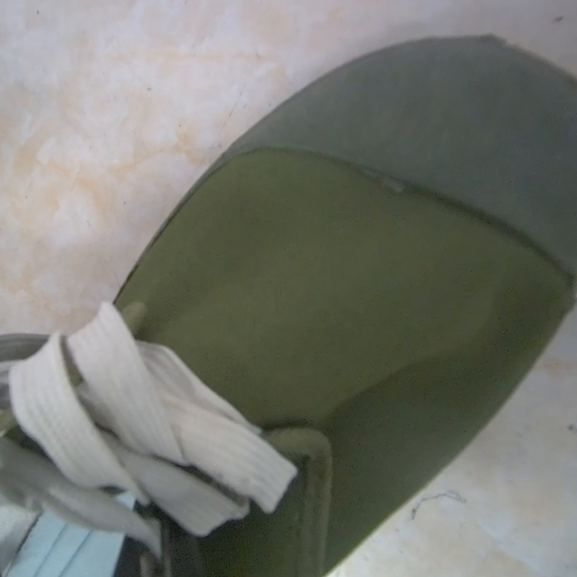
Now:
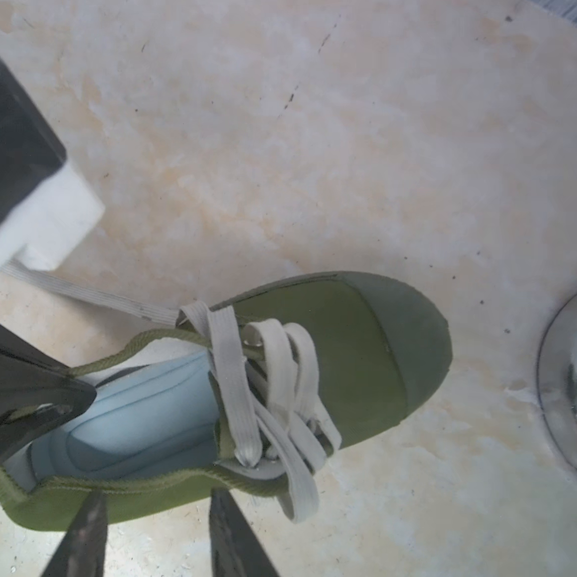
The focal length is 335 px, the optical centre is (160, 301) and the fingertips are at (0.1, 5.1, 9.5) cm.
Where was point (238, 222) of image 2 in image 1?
[142, 165]
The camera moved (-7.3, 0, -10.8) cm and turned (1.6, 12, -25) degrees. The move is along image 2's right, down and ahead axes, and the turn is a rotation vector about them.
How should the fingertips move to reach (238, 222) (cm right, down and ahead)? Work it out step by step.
In image 1: (142, 165)
Lens distortion: small
Without the rotation = (142, 165) rotated by (-1.6, -12, 25) degrees = (131, 164)
Shift in x = 131 - 238 = -107 px
Pixels from centre = 131 - 160 = -29 px
Depth = (focal length * move right - pixels from centre * move ahead) / shift = (335 * (-7.3) - (-29) * (-10.8)) / (-107) = (-2445.5 - 313.2) / (-107) = -2758.7 / (-107) = 25.8 cm
Right of the camera ~ 6.1 cm
Down from the camera ~ -5.7 cm
Offset = (right, down, depth) - fingertips = (6.1, -5.7, 25.8) - (0.1, 5.1, 9.5) = (6.0, -10.8, 16.3) cm
Would the fingertips close on that exact spot? no
